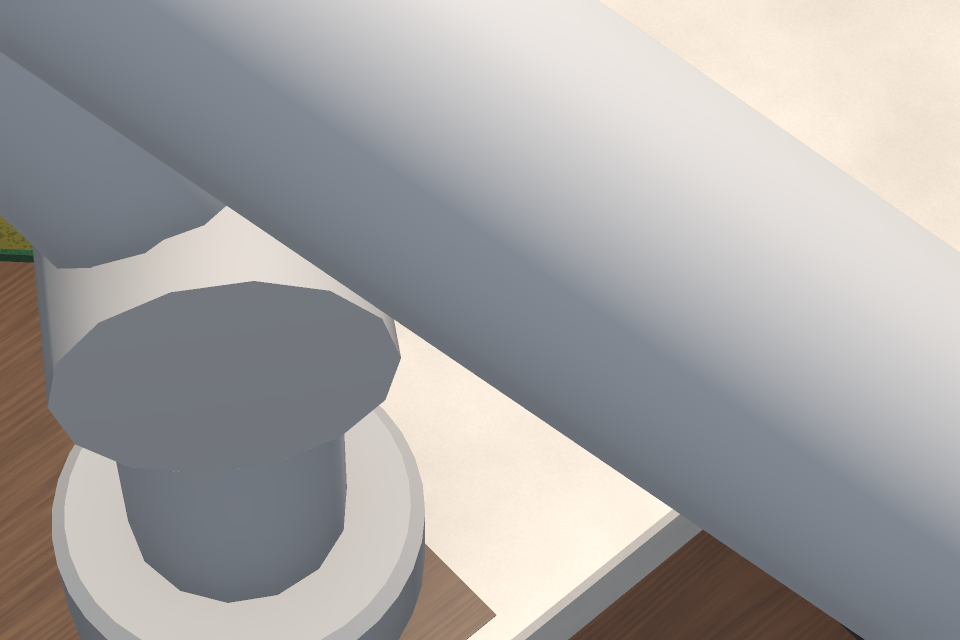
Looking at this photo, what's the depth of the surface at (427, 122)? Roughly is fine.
around 370 millimetres
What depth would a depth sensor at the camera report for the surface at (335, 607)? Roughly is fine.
around 680 millimetres
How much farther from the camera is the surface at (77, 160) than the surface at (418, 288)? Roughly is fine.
around 123 millimetres
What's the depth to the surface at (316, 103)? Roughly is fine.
around 371 millimetres
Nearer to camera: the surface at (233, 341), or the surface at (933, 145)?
the surface at (233, 341)
